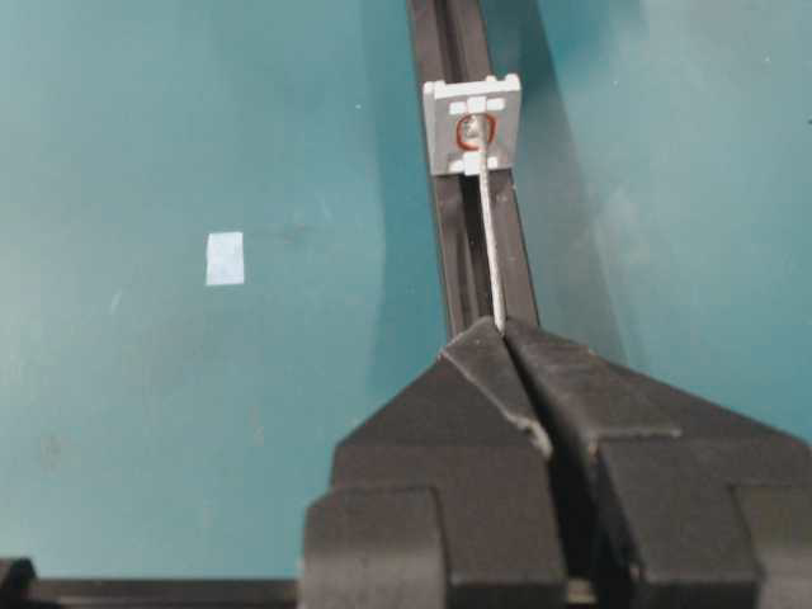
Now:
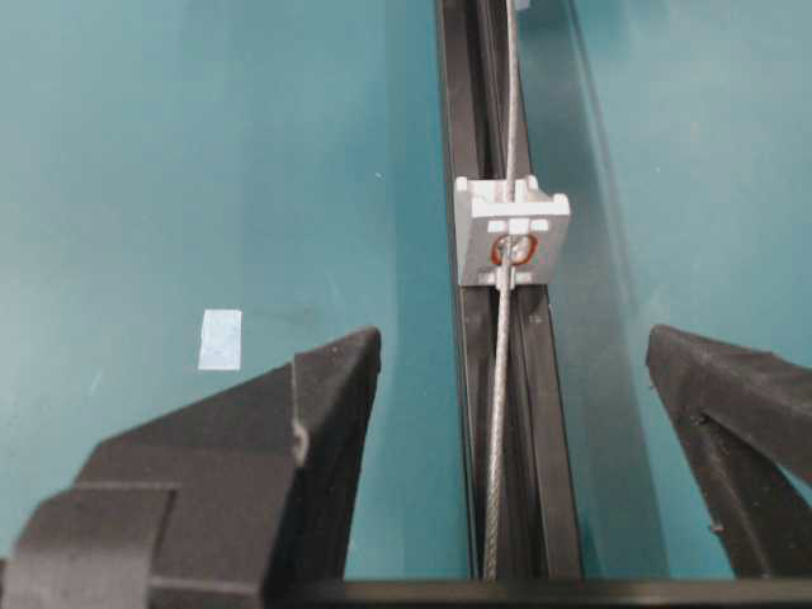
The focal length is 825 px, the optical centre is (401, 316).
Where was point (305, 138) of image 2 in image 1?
[288, 80]
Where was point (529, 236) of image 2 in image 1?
[488, 116]
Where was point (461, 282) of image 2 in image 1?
[433, 172]
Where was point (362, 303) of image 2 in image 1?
[350, 217]
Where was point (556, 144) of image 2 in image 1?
[519, 65]
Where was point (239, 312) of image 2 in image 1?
[239, 233]
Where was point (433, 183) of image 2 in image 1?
[409, 111]
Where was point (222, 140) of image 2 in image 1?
[212, 88]
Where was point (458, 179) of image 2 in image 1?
[426, 84]
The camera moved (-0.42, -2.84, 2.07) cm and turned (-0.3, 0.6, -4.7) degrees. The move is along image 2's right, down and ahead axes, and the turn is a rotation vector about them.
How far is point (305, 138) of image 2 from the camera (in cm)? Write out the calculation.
Match in image 1: (288, 80)
Lens distortion: small
With the camera's turn undone = (288, 80) rotated by (0.3, -0.6, 4.7) degrees = (299, 66)
Parallax in y = 66 - 138 = -72 px
Pixels from centre = 66 - 316 = -250 px
Depth = (focal length · move down - pixels from centre · move ahead) / parallax = (825 · (-2.84) - (-250) · 2.07) / (-72) = (-2343 - (-517.5)) / (-72) = -1825.5 / (-72) = 25.4 cm
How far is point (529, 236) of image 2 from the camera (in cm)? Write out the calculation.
Match in image 1: (488, 116)
Lens distortion: small
With the camera's turn undone = (488, 116) rotated by (0.3, -0.6, 4.7) degrees = (496, 119)
Parallax in y = 119 - 236 = -117 px
Pixels from centre = 119 - 316 = -197 px
Depth = (focal length · move down - pixels from centre · move ahead) / parallax = (825 · (-2.84) - (-197) · 2.07) / (-117) = (-2343 - (-407.79)) / (-117) = -1935.21 / (-117) = 16.5 cm
